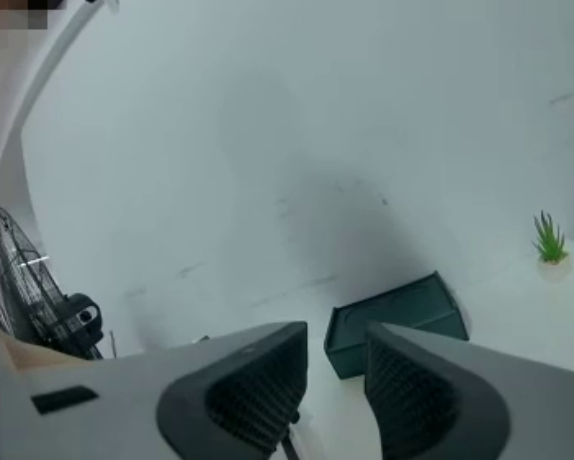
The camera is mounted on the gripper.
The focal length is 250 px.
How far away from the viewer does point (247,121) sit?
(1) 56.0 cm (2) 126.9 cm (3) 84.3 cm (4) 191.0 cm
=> 1
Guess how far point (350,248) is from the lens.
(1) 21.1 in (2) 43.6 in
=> 1
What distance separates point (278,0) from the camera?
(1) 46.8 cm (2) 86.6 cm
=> 1
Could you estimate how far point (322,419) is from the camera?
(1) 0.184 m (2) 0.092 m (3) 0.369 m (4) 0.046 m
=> 3
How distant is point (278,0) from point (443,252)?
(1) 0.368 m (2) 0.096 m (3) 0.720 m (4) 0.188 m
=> 3
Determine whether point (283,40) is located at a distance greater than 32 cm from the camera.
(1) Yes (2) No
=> 1
